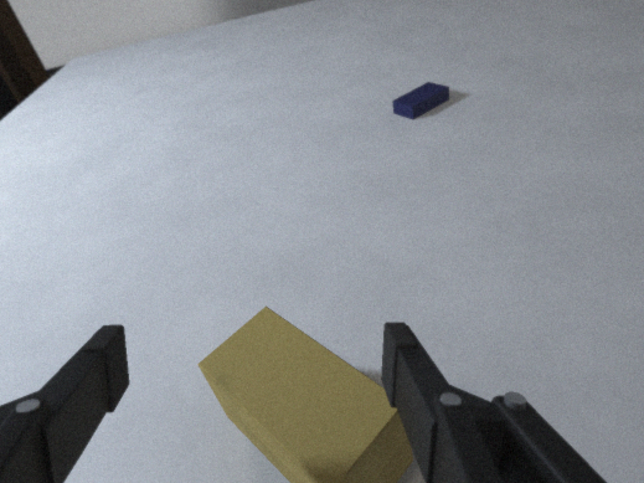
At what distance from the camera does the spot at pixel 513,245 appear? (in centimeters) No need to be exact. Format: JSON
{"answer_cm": 27}
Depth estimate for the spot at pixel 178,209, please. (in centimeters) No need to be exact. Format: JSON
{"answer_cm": 37}
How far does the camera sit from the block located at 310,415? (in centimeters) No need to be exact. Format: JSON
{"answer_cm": 16}
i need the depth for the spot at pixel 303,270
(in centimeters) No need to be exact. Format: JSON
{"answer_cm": 29}
